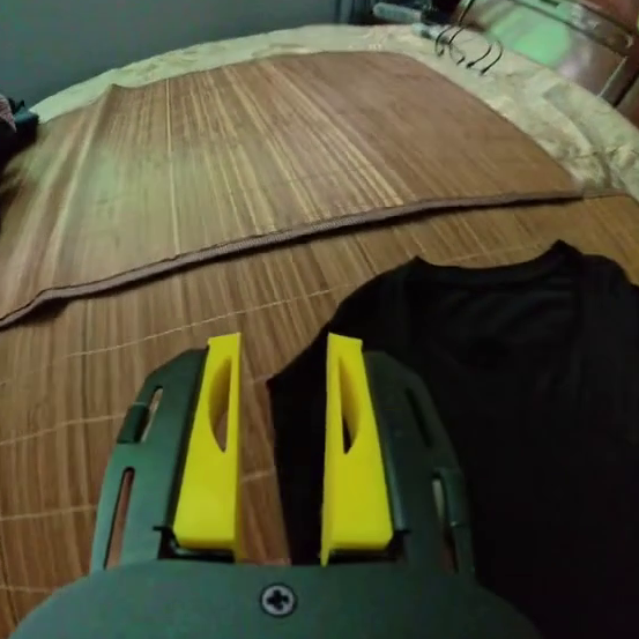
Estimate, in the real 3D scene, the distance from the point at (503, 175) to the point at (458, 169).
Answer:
Straight line: 3.0 inches.
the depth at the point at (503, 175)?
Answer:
Estimated at 15.7 inches.
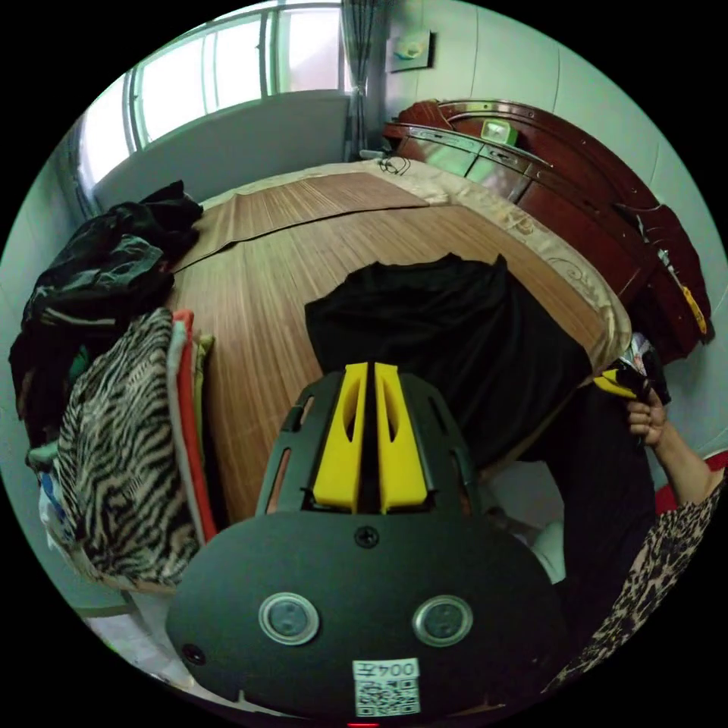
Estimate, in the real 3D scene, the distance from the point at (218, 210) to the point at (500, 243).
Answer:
Straight line: 48.2 inches.
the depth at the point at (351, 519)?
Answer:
Estimated at 1.9 inches.
